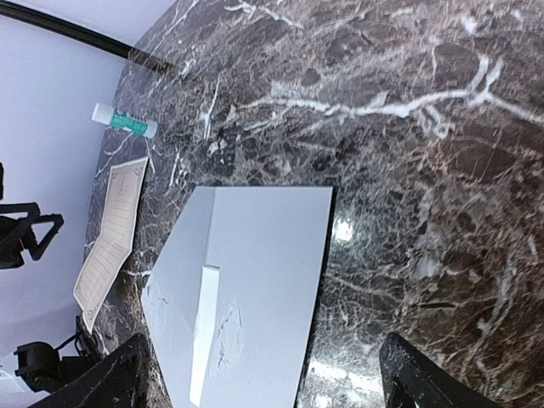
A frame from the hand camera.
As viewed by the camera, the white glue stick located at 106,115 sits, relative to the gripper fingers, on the left.
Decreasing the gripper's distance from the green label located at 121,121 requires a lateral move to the left.
